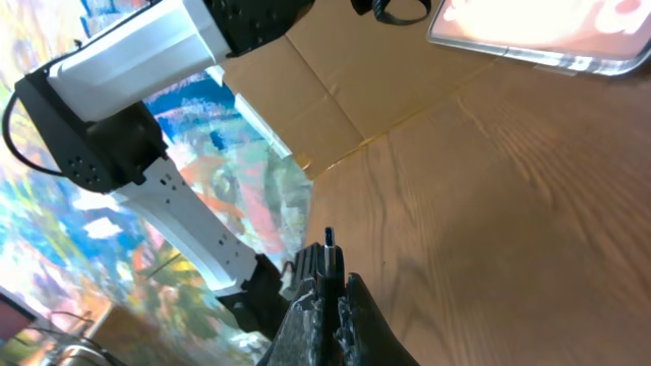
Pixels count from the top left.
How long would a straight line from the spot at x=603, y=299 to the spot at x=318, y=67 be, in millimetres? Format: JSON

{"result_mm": 736}

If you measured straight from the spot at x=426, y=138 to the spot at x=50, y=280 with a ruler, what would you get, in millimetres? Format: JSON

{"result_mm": 1599}

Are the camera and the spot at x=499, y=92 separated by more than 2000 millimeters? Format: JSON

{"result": false}

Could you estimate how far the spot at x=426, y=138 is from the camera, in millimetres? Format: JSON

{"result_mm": 757}

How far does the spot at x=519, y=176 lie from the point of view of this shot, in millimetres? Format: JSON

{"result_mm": 499}

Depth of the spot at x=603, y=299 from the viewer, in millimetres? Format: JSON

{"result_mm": 315}

